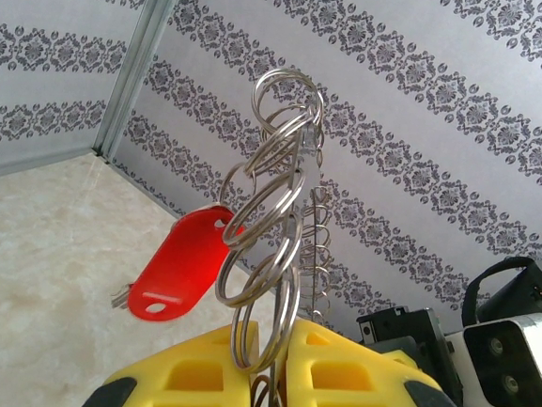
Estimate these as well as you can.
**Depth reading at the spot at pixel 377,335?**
0.261 m

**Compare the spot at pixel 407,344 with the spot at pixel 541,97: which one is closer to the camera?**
the spot at pixel 407,344

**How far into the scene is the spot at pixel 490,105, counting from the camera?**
0.592 m

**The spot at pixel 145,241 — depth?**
0.669 m

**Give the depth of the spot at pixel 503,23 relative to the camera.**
0.554 m

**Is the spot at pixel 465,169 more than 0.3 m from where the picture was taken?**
yep

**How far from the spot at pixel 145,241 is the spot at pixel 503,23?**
0.680 m

